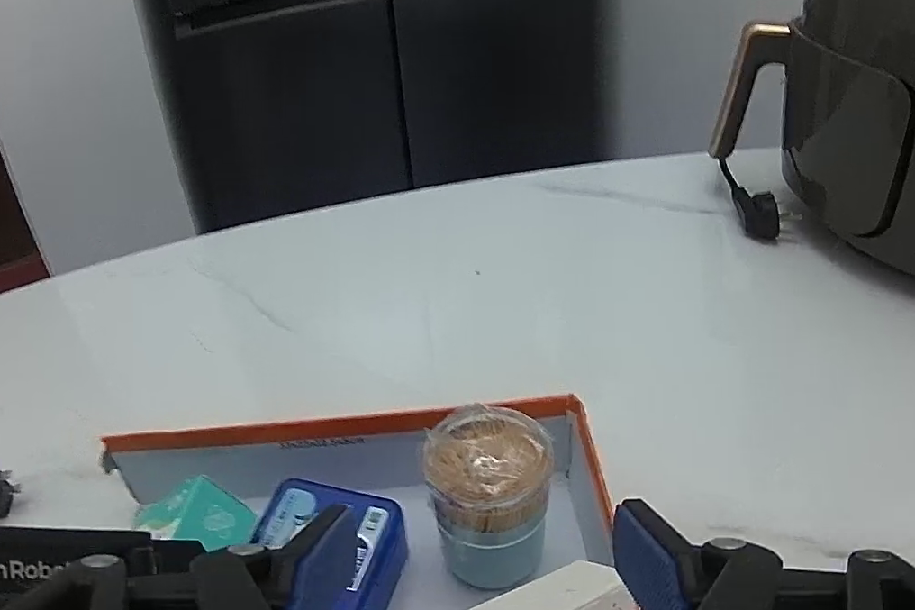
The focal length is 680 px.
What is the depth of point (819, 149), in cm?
42.6
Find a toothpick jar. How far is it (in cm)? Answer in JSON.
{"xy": [485, 498], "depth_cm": 23.5}
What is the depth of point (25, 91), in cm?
92.9
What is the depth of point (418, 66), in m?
1.165
